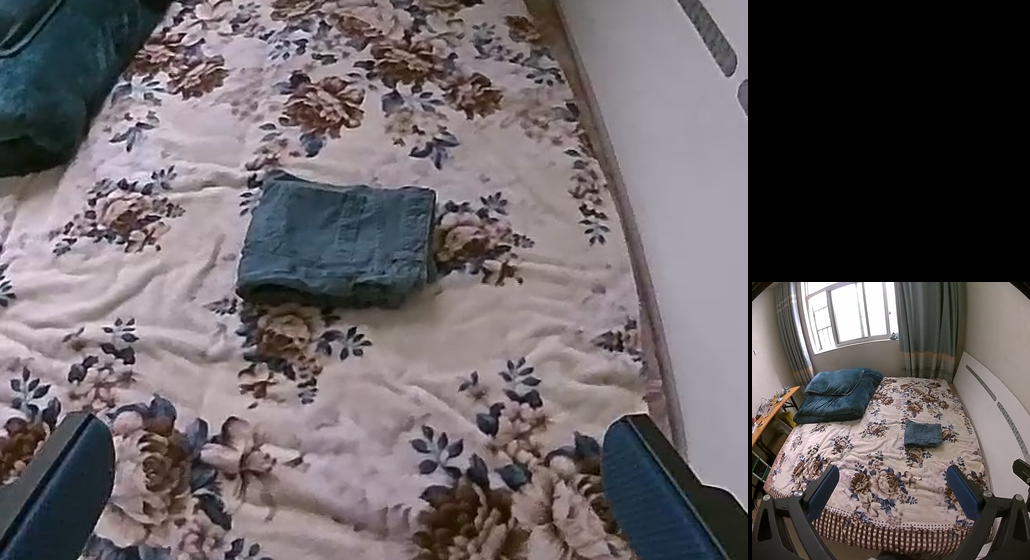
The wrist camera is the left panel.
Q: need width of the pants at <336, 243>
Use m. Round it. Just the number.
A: 0.29
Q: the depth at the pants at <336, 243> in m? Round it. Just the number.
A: 0.96
